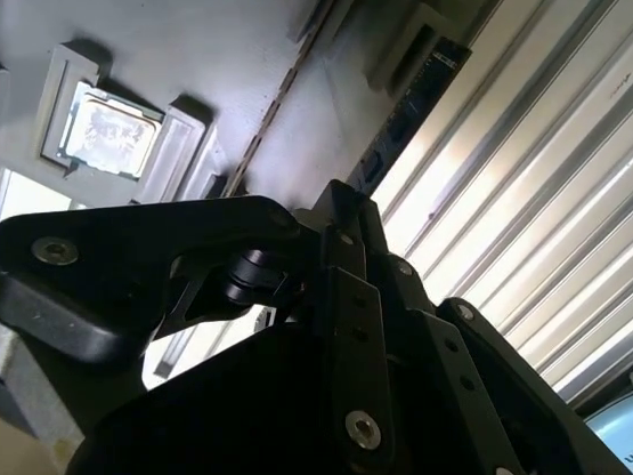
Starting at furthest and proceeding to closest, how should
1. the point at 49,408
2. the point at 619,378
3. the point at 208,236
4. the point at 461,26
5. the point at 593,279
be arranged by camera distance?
the point at 619,378, the point at 593,279, the point at 461,26, the point at 208,236, the point at 49,408

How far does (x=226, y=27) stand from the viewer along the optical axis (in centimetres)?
17.9

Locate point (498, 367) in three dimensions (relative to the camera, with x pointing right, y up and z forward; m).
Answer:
(0.040, -0.028, 0.098)

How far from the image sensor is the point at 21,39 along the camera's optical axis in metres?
0.186

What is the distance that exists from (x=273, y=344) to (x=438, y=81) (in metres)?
0.095

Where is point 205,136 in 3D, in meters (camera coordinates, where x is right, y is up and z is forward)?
(-0.049, 0.045, 0.200)

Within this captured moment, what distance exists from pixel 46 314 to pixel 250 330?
207mm

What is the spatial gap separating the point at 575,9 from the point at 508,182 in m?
0.077

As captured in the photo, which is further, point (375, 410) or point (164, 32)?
point (164, 32)

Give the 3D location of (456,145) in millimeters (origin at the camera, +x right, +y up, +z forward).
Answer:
(65, 43, 205)

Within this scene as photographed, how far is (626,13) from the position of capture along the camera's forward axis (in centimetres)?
17.4

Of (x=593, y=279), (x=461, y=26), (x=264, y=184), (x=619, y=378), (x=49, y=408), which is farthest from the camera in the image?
(x=619, y=378)

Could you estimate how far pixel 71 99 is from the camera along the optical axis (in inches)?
7.42

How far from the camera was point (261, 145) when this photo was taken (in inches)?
7.98

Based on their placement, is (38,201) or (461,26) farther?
(38,201)

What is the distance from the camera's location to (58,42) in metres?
0.186

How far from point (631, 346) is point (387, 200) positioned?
0.176 m

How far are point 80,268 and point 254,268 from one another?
4.1 cm

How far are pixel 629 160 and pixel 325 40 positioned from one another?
0.152m

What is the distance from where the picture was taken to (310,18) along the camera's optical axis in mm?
173

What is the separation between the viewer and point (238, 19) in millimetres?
178

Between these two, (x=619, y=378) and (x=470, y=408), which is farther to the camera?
(x=619, y=378)

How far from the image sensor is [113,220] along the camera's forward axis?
8.5 centimetres
